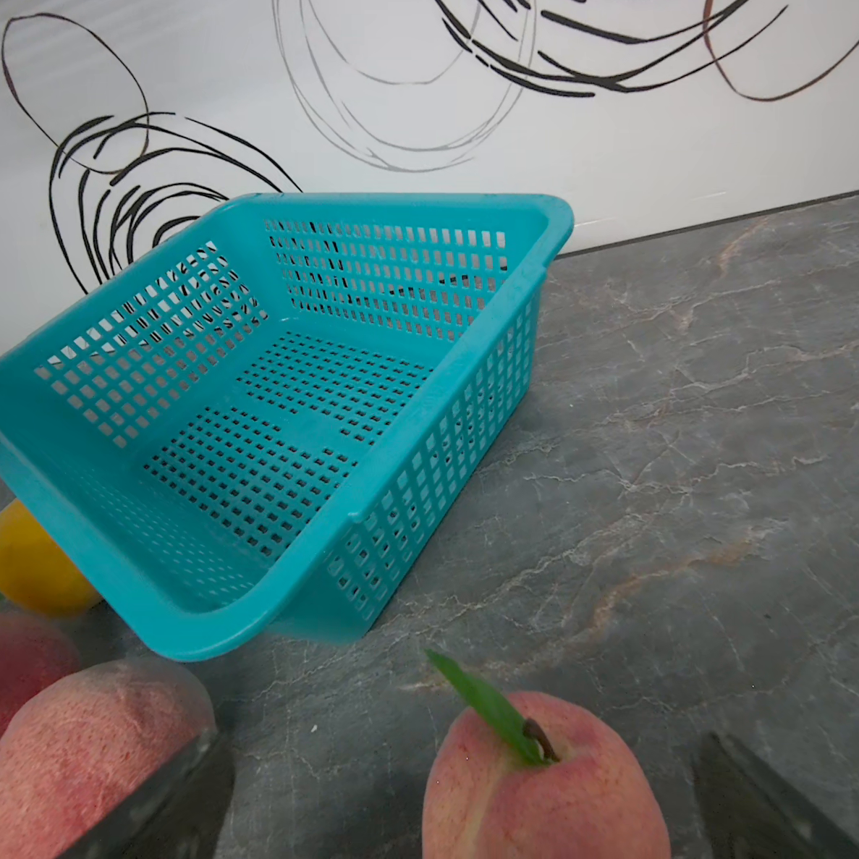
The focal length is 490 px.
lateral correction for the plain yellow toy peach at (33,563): Left
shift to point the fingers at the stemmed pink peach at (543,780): Right: 21 mm, then down: 55 mm
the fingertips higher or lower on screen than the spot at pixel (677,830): Higher
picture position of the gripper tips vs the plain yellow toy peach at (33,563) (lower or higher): Lower
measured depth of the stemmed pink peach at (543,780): 134 mm
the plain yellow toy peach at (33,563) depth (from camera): 275 mm
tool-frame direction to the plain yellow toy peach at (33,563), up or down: Down
